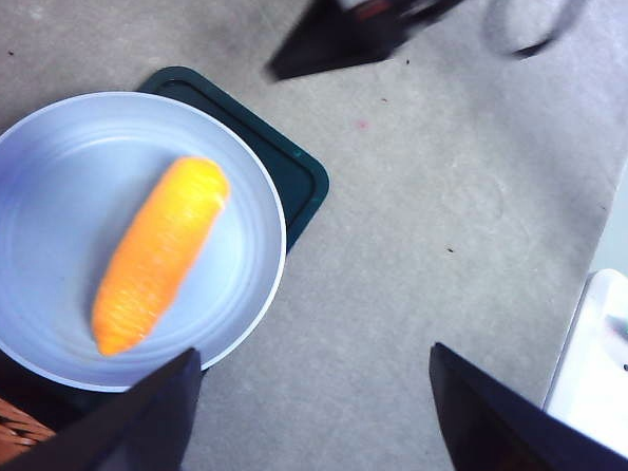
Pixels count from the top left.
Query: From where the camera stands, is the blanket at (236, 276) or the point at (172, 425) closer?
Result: blanket not found
Query: Give me the range from the camera to the point at (588, 90). I need it in millimeters. Roughly is fine.
Result: 527 millimeters
Query: How far do you reckon the point at (305, 238) is from the plate at (45, 180) in millimeters? Roughly is fine.
Result: 188 millimeters
